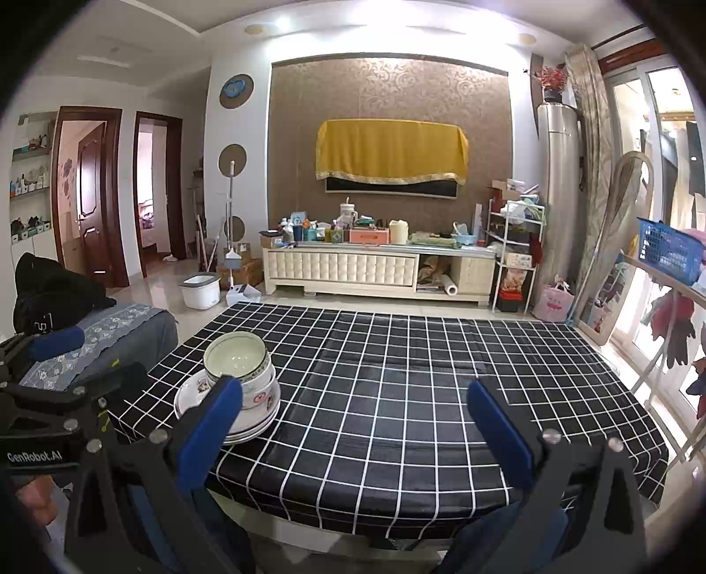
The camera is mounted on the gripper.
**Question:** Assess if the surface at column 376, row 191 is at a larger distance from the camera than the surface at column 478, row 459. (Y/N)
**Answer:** Y

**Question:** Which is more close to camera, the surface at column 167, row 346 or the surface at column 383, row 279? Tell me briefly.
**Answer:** The surface at column 167, row 346, I think.

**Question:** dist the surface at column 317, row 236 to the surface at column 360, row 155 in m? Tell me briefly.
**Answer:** Looks like 0.72 m.

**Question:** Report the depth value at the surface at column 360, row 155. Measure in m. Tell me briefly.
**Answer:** About 1.85 m.

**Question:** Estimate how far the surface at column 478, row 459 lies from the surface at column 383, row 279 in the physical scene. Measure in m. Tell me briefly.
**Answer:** approx 1.65 m

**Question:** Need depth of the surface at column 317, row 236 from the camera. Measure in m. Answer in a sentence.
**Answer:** The depth is 1.90 m.

